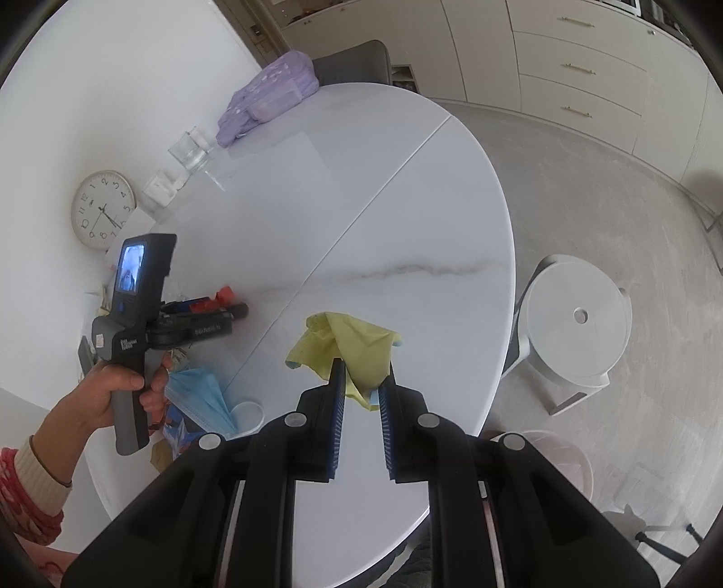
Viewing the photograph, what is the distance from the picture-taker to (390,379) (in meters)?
0.103

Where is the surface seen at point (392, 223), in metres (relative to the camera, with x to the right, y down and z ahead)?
(0.035, -0.083, 0.303)

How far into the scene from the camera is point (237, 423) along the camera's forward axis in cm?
26.4

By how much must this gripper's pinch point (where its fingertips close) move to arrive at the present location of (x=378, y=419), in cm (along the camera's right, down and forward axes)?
(1.4, 6.6, 9.0)

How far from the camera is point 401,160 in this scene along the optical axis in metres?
0.347

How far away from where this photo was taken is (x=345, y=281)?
29.2cm

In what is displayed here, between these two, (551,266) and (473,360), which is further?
(551,266)

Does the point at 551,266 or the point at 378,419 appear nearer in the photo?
the point at 378,419

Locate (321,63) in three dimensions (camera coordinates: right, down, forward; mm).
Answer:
(-120, -703, 611)

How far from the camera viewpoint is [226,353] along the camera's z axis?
1.024 ft

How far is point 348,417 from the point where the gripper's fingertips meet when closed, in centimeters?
12.1

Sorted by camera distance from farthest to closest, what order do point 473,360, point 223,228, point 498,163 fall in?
point 498,163
point 223,228
point 473,360

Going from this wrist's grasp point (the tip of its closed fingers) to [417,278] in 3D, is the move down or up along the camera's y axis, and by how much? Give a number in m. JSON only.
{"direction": "up", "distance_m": 0.055}

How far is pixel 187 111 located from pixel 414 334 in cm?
98.0

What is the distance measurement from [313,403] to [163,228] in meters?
0.753

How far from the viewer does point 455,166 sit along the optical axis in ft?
1.011

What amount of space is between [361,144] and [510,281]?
31.9 cm

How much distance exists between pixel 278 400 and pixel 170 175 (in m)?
0.814

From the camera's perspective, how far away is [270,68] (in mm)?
623

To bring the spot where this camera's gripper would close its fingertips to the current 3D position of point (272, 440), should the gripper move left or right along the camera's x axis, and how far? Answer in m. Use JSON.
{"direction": "left", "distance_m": 0.026}

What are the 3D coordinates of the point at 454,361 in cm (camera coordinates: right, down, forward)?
(7.7, 5.3, 21.7)

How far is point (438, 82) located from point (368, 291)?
80.04 inches

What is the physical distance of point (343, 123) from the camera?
45.7 centimetres

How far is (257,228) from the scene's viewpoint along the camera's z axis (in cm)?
39.6

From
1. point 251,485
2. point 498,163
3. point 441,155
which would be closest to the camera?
point 251,485

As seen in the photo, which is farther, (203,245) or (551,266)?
(551,266)

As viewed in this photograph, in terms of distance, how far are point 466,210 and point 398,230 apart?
7.8cm
